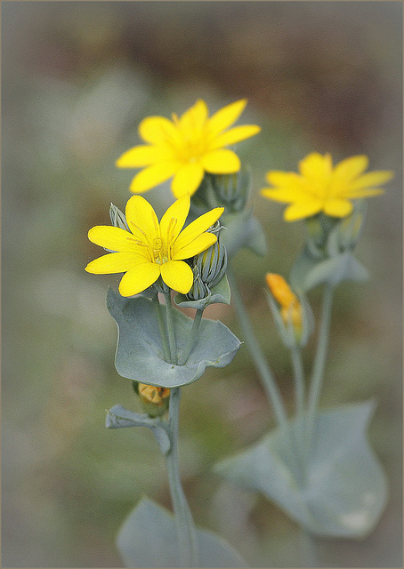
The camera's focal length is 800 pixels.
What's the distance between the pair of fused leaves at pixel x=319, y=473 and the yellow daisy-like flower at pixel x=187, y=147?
approximately 4.4 cm
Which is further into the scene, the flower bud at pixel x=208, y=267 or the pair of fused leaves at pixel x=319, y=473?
the pair of fused leaves
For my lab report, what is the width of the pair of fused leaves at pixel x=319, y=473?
approximately 2.1 cm
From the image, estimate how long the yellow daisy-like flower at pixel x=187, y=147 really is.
approximately 1.6 cm
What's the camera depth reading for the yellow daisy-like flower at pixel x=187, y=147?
approximately 9.1 cm
